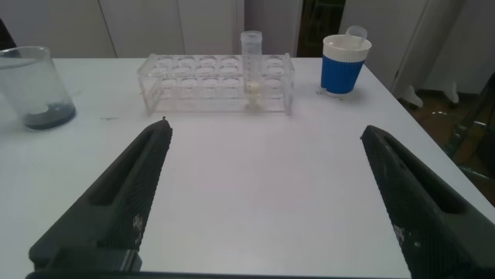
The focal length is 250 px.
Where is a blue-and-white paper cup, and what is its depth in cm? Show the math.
Pixel: (344, 58)
Opposite edges: (344, 94), (347, 35)
Size in pixels = √((347 − 344)² + (94 − 35)²) = 59 px
Actual size ≈ 10.1 cm
Depth = focal length × actual size ÷ size in pixels = 250 × 10.1 ÷ 59 = 42.8 cm
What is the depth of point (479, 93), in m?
1.77
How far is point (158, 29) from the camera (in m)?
1.30
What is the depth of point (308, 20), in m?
2.73
